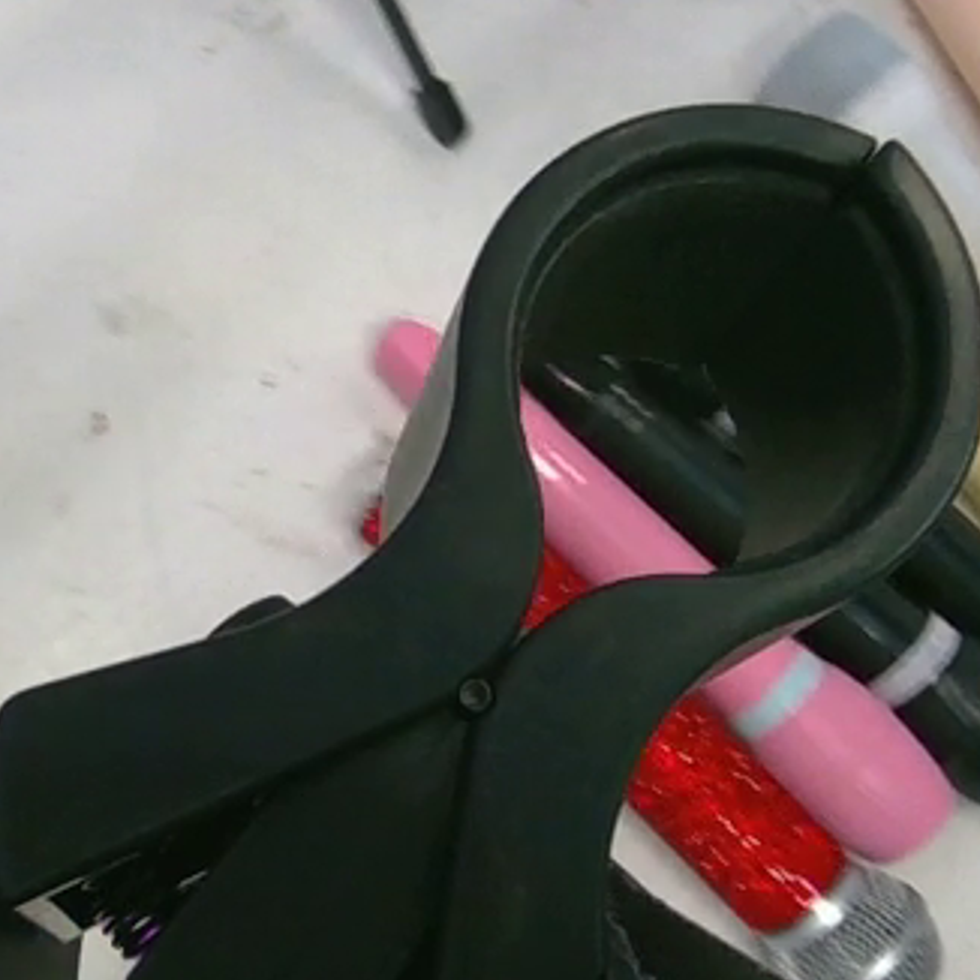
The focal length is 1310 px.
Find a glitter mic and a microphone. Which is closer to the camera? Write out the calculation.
Glitter mic: pixel (843, 921), depth: about 39.3 cm
Microphone: pixel (843, 79), depth: about 43.4 cm
Depths: 39.3 < 43.4
Answer: glitter mic
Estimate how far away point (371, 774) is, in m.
0.103
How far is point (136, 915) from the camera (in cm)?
10.6
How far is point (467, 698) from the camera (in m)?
0.102
